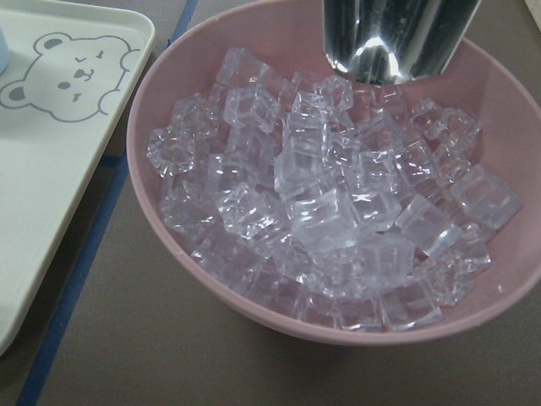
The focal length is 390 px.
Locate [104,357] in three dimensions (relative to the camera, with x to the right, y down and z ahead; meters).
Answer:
(-0.090, 0.083, 0.213)

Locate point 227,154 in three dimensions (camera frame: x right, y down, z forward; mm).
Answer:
(-23, -27, 212)

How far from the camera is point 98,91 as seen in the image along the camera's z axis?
12.37 inches

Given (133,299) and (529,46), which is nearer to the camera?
(133,299)

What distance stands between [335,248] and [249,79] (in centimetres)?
11.8

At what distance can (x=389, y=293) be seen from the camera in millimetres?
178

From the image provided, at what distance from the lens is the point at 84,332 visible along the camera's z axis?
219mm

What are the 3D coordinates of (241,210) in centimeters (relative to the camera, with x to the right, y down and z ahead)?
(-1.4, 0.2, 18.8)

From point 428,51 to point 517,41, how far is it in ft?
0.794

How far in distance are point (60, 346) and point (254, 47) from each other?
204 mm

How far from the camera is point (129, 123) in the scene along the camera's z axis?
177 mm

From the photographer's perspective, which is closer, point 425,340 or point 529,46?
point 425,340

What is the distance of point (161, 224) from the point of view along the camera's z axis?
0.153 meters

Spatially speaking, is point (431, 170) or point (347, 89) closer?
point (431, 170)

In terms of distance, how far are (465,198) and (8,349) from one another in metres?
0.258

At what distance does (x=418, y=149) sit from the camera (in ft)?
0.776

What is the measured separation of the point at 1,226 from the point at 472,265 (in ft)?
0.899

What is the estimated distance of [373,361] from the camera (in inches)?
8.70

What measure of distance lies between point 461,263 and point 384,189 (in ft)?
0.172

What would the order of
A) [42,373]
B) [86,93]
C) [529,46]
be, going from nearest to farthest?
[42,373] < [86,93] < [529,46]

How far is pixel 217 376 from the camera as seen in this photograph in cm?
21.2

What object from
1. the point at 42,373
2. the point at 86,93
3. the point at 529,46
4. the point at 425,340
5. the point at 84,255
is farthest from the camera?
the point at 529,46

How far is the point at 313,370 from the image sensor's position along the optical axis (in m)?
0.216
